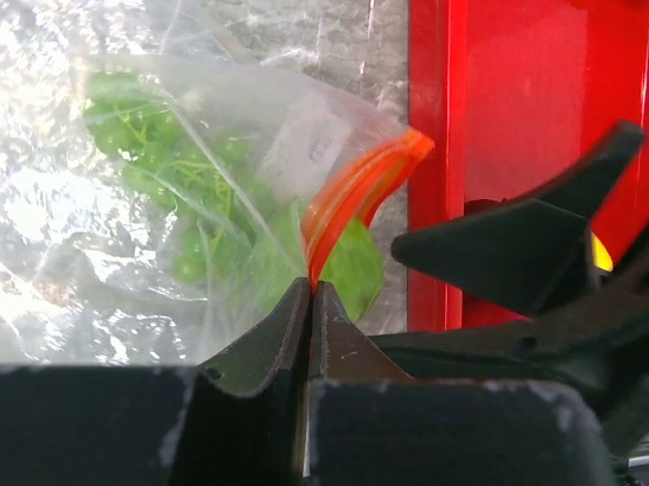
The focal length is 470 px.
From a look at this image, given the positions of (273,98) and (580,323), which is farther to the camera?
(273,98)

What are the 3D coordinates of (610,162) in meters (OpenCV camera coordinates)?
(0.115, -0.032, 0.182)

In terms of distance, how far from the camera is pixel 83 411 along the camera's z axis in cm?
3.2

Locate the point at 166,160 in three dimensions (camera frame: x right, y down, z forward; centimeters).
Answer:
(-9.7, -5.1, 28.7)

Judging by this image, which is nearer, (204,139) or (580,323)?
(580,323)

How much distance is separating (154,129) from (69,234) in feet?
0.263

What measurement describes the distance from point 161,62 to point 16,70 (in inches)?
3.05

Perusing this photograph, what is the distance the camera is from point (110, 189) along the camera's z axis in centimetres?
28.2

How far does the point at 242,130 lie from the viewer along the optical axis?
0.989 ft

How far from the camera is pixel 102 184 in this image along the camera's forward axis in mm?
280

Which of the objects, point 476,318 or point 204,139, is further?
point 476,318

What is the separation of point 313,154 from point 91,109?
0.139 metres

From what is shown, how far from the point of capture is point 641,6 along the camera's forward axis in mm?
406

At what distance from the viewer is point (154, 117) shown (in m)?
0.283

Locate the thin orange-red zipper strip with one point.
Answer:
(354,191)

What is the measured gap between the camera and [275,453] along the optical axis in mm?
62

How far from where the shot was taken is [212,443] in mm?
44

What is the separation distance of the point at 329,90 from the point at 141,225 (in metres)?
0.154
